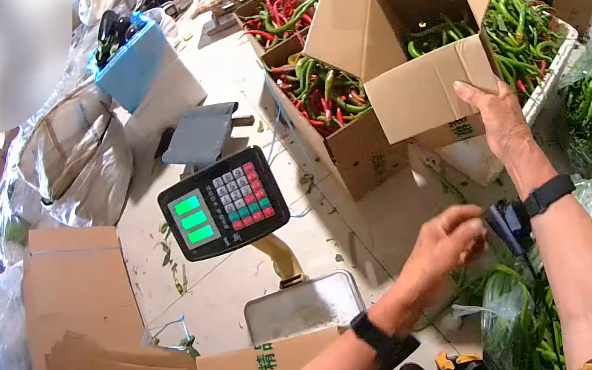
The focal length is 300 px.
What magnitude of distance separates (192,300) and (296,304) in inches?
16.64

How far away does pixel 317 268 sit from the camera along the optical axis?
789mm

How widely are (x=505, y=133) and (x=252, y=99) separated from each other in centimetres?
100.6

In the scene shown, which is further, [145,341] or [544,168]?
[145,341]

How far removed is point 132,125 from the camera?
118.5cm

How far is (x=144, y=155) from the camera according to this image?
1.170 meters

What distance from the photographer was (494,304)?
0.417 m

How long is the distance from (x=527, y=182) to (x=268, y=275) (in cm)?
71.6

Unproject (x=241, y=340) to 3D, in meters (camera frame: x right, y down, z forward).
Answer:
(-0.176, 0.444, 0.782)

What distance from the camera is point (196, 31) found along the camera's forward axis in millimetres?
1630

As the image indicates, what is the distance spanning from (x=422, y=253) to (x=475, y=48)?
10.42 inches

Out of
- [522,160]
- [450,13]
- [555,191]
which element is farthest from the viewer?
[450,13]

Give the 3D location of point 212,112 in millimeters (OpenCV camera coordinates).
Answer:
(-291, -240, 974)

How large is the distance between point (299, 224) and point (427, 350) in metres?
0.497

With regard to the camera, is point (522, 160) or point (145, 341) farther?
point (145, 341)

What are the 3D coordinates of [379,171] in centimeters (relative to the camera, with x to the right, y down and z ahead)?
(20.6, -3.5, 72.7)

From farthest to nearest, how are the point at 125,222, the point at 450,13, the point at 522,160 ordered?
the point at 125,222
the point at 450,13
the point at 522,160

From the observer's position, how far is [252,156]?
52.5cm

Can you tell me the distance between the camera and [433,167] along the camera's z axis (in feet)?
2.474

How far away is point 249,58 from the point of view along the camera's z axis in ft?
4.356

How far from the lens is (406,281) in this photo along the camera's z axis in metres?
0.288

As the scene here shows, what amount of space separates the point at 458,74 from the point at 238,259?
76.6 cm

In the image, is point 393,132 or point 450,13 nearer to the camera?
point 393,132
